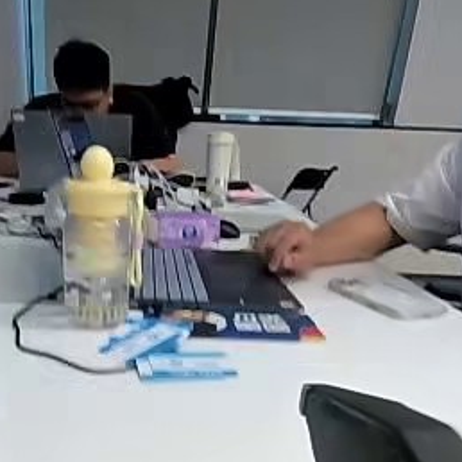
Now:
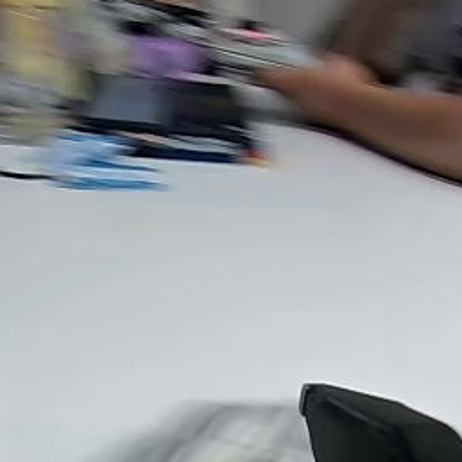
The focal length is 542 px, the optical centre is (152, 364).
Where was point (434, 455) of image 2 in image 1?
on the gripper
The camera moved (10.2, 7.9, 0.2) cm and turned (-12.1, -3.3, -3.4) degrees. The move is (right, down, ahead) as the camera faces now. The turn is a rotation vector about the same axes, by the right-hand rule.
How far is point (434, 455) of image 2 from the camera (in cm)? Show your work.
Match in image 1: it moves with the camera, so can't triangulate
Depth by eye: about 6.7 cm
